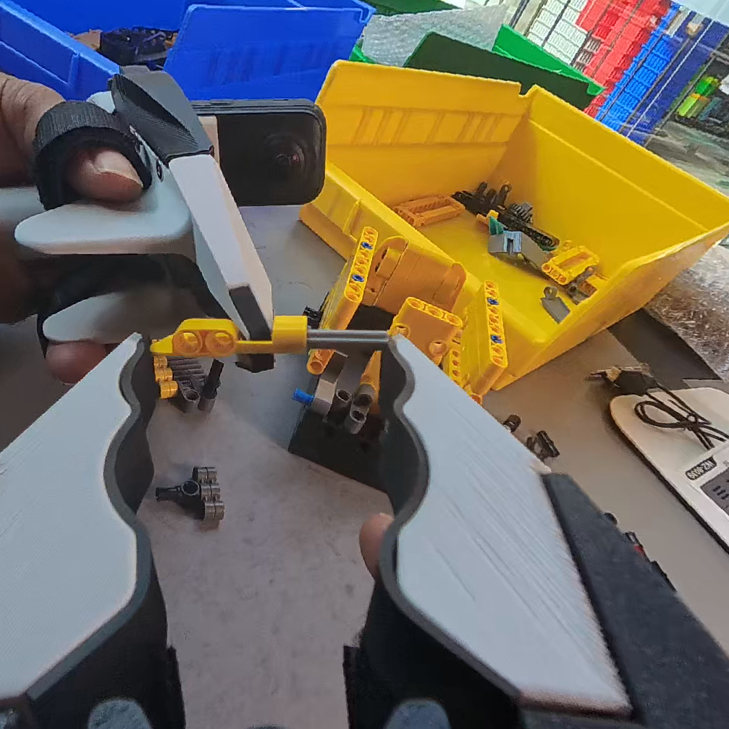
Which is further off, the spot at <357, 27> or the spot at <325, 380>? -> the spot at <357, 27>
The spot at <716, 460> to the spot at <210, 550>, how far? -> about 0.323 m
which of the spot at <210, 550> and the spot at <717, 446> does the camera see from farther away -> the spot at <717, 446>
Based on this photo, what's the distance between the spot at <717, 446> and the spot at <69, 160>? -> about 0.411 m
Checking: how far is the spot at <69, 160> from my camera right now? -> about 0.165 m
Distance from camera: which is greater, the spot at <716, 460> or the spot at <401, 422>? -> the spot at <716, 460>
